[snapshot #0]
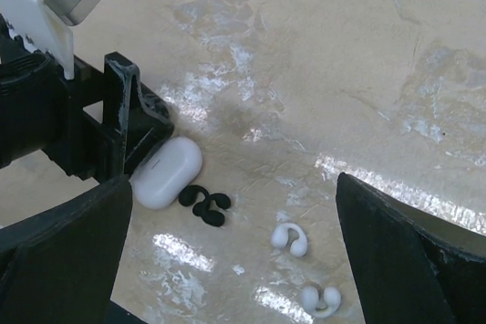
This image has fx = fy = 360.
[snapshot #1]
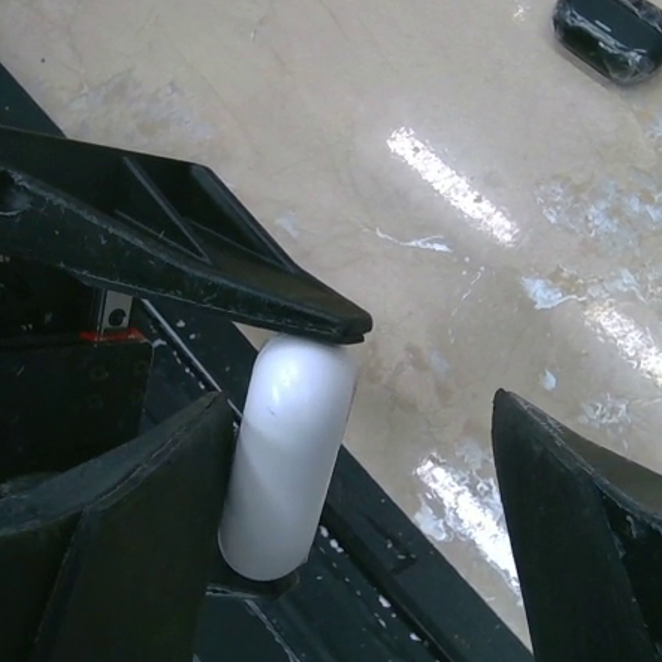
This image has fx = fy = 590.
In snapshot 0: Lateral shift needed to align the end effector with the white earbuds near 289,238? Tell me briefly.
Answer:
4.2 cm to the right.
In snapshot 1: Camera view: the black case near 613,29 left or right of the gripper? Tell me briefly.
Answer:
The black case near 613,29? right.
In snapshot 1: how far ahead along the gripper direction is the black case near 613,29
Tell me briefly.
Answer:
23.2 cm in the pointing direction.
